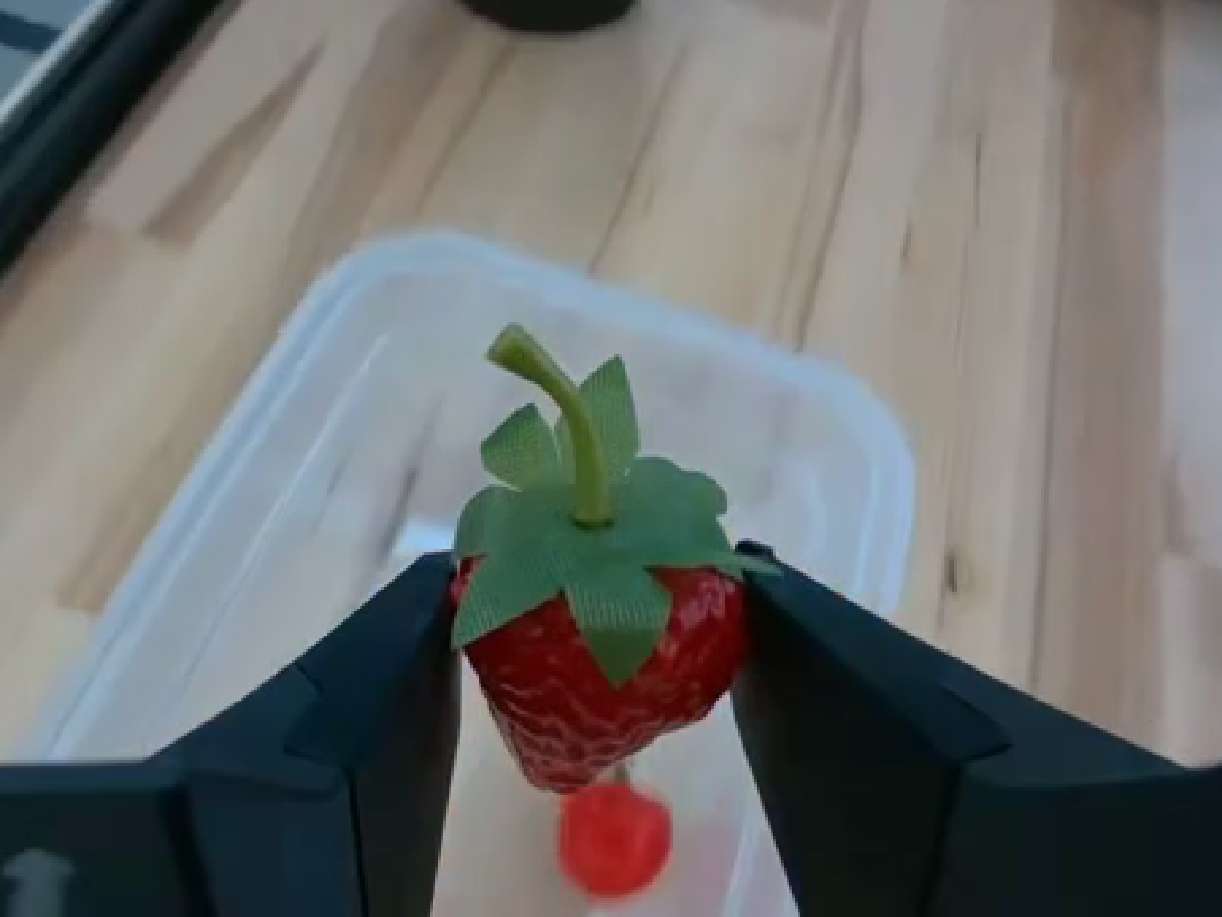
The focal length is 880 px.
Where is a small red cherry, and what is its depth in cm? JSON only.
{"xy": [617, 826], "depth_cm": 19.1}
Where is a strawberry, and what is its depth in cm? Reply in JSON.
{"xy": [598, 593], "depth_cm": 8.6}
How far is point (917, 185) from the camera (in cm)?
30.9
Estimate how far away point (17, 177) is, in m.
0.27
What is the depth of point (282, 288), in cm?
27.6
